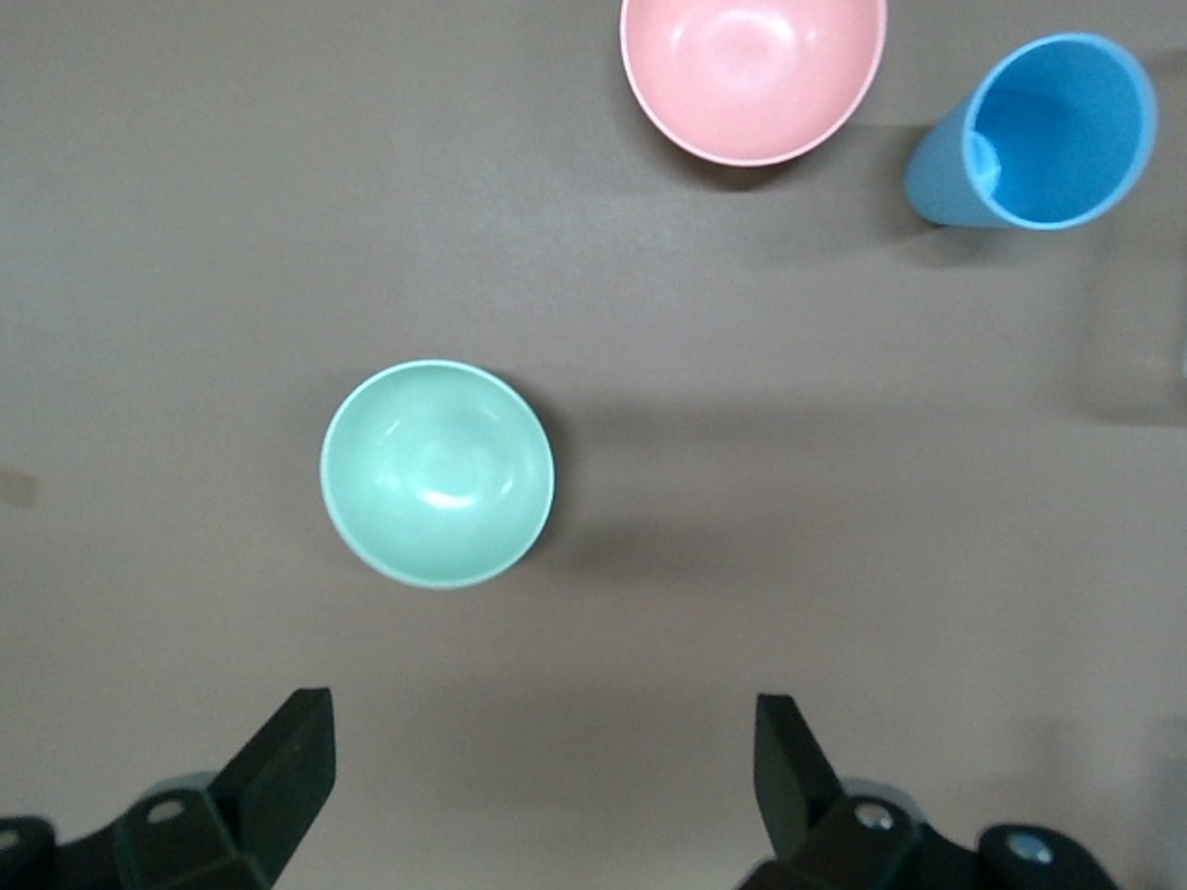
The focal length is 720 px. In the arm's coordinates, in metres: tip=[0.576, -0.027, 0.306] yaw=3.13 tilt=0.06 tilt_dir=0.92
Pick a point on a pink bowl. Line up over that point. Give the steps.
Pink bowl: at (748, 82)
Spot straight below the gripper: (592, 463)
Error right in the picture ~ 0.091 m
Error up in the picture ~ 0.225 m
Picture right, in the arm's axes = (cos(yaw), sin(yaw)) = (cos(3.13), sin(3.13)) = (-1.000, 0.012)
Picture up, in the arm's axes = (-sin(yaw), cos(yaw)) = (-0.012, -1.000)
Move = error right * picture right + error up * picture up = 0.091 * (-1.000, 0.012) + 0.225 * (-0.012, -1.000) = (-0.094, -0.224) m
Goal = tip + move = (0.576, -0.027) + (-0.094, -0.224) = (0.482, -0.251) m
Length of the move = sqrt((-0.094)**2 + (-0.224)**2) = 0.243 m
Lined up before moving (within 0.02 m)? 0.243 >= 0.02, so no
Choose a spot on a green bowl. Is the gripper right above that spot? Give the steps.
Green bowl: at (434, 449)
Spot straight below the gripper: (592, 463)
Error right in the picture ~ -0.100 m
Error up in the picture ~ 0.012 m
Picture right, in the arm's axes = (cos(yaw), sin(yaw)) = (cos(3.13), sin(3.13)) = (-1.000, 0.012)
Picture up, in the arm's axes = (-sin(yaw), cos(yaw)) = (-0.012, -1.000)
Move = error right * picture right + error up * picture up = -0.100 * (-1.000, 0.012) + 0.012 * (-0.012, -1.000) = (0.100, -0.013) m
Goal = tip + move = (0.576, -0.027) + (0.100, -0.013) = (0.676, -0.040) m
Length of the move = sqrt(0.100**2 + (-0.013)**2) = 0.101 m
Lined up (within 0.02 m)? 0.101 >= 0.02, so no
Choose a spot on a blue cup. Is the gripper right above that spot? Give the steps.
Blue cup: at (1048, 143)
Spot straight below the gripper: (592, 463)
Error right in the picture ~ 0.246 m
Error up in the picture ~ 0.183 m
Picture right, in the arm's axes = (cos(yaw), sin(yaw)) = (cos(3.13), sin(3.13)) = (-1.000, 0.012)
Picture up, in the arm's axes = (-sin(yaw), cos(yaw)) = (-0.012, -1.000)
Move = error right * picture right + error up * picture up = 0.246 * (-1.000, 0.012) + 0.183 * (-0.012, -1.000) = (-0.248, -0.180) m
Goal = tip + move = (0.576, -0.027) + (-0.248, -0.180) = (0.328, -0.207) m
Length of the move = sqrt((-0.248)**2 + (-0.180)**2) = 0.306 m
Lined up (within 0.02 m)? 0.306 >= 0.02, so no
